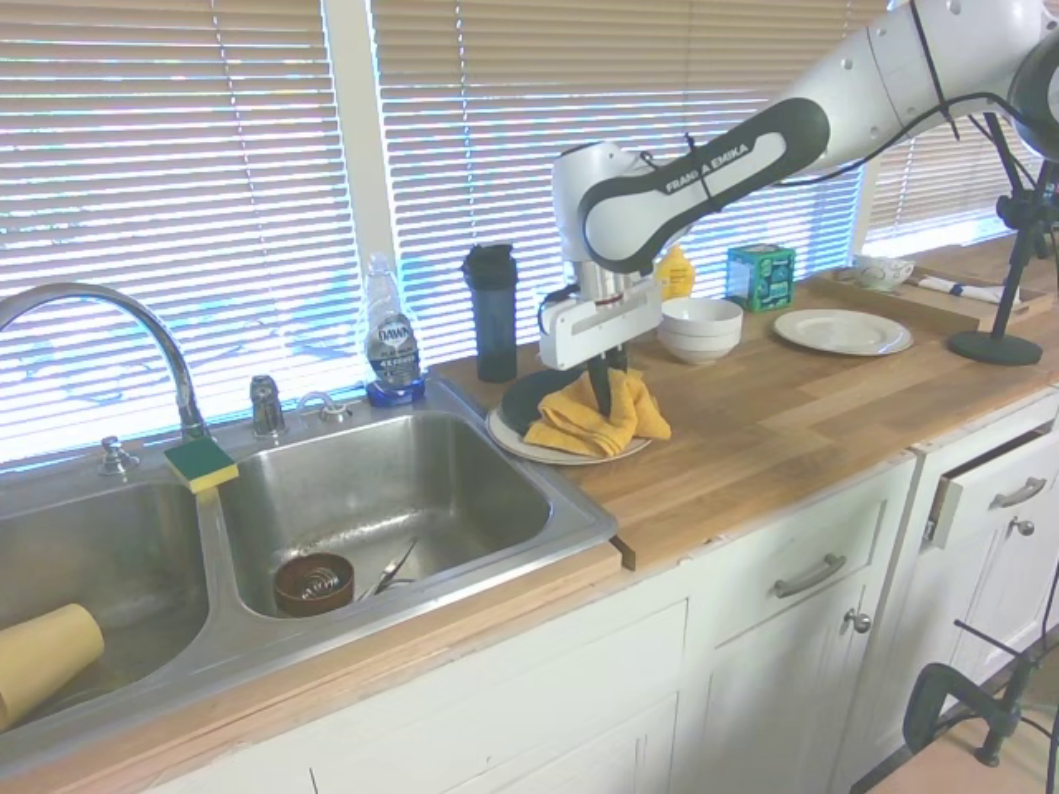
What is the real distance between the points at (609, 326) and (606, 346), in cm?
2.6
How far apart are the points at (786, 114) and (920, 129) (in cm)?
12.4
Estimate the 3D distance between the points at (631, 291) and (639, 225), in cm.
20.1
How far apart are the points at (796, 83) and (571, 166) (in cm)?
25.6
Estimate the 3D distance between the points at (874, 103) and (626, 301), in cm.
36.9
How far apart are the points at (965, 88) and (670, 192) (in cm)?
25.3
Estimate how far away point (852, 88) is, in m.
0.582
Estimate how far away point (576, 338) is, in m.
0.830
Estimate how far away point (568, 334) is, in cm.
82.0
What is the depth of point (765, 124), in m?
0.598
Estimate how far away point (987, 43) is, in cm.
53.0
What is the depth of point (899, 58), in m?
0.558
